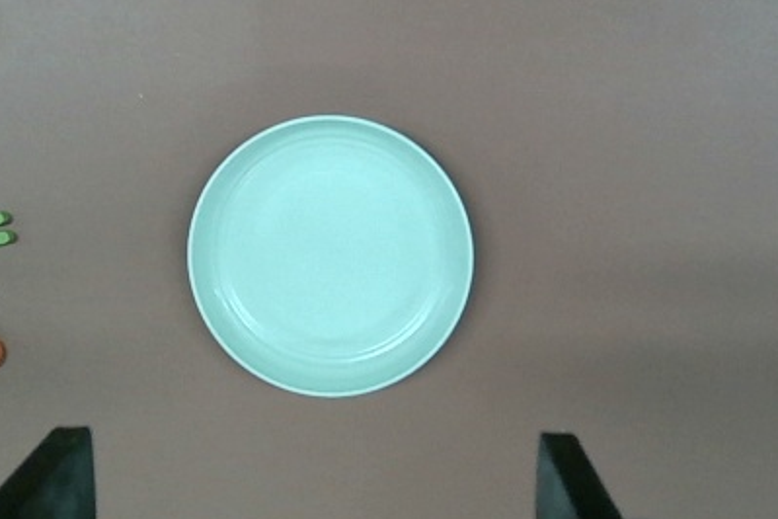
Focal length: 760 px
Do you know how wide the green plate is? Answer in m. Answer in a sentence.
The estimated width of the green plate is 0.200 m.
How much distance separates the camera from the green plate? Answer in m. Answer in a sentence.
The distance from the camera to the green plate is 0.543 m.
